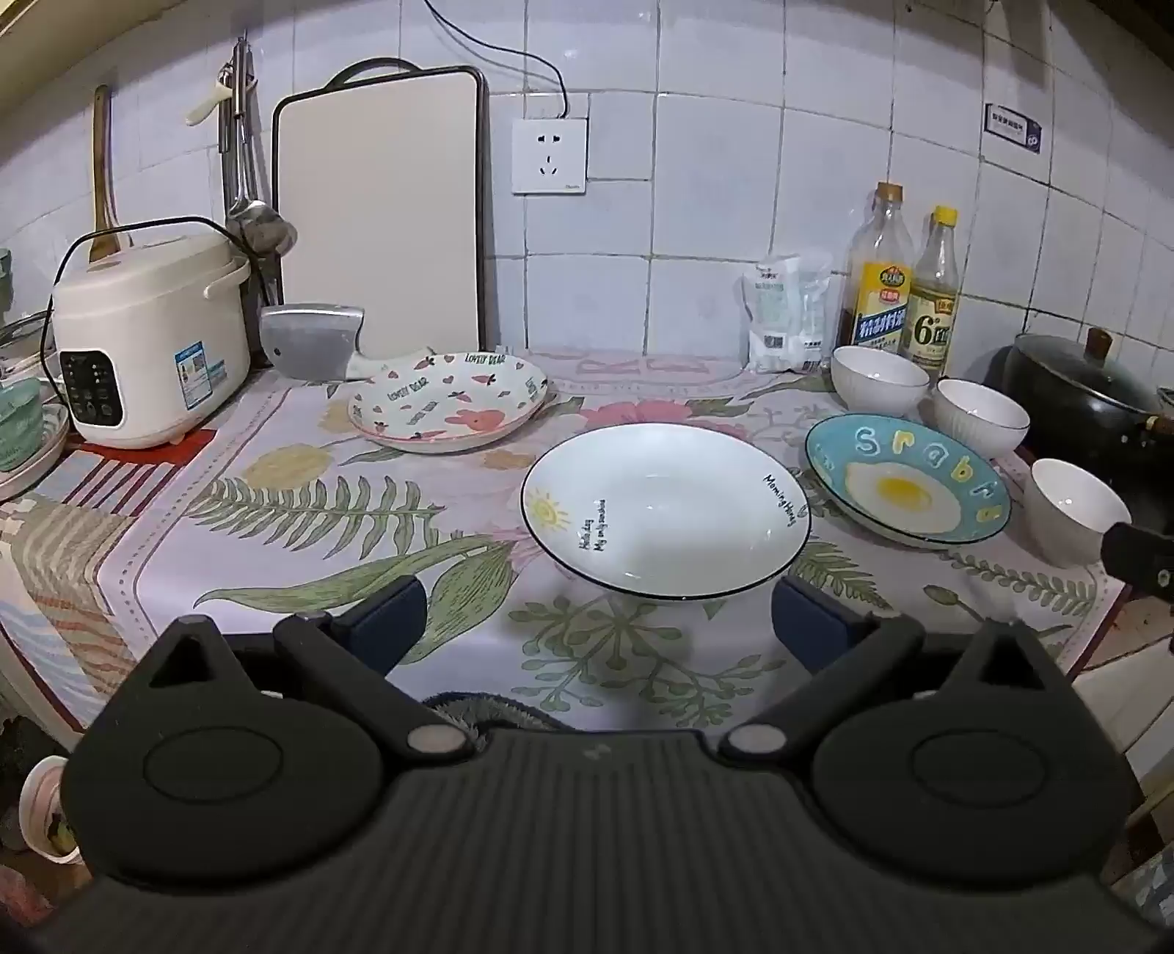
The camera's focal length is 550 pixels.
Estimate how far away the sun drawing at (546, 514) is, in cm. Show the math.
Real size ≈ 3.3 cm
Endpoints: (529, 495), (561, 529)
Apparent size = √((561 - 529)² + (529 - 495)²) = 47 px
Depth = focal length × real size / apparent size = 550 × 3.3 / 47 = 38.6 cm
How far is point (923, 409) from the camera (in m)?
0.58
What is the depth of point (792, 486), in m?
0.39
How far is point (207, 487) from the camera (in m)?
0.42
